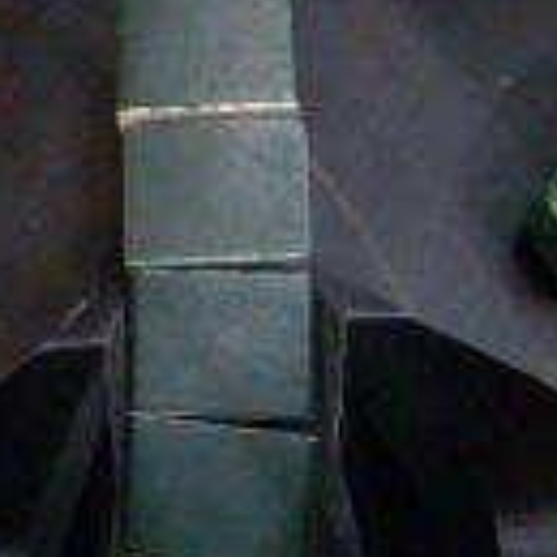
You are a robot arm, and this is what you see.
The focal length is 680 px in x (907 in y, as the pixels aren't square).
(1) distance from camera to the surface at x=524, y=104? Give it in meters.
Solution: Around 0.178 m.
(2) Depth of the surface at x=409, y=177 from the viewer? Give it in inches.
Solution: Around 6.8 in.
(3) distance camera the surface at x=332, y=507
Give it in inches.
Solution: Around 6.5 in.
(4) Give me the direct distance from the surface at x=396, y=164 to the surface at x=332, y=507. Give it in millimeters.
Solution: Around 65 mm.
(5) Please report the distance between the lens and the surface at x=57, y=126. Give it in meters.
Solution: Around 0.166 m.
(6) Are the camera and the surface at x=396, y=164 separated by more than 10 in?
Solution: No.
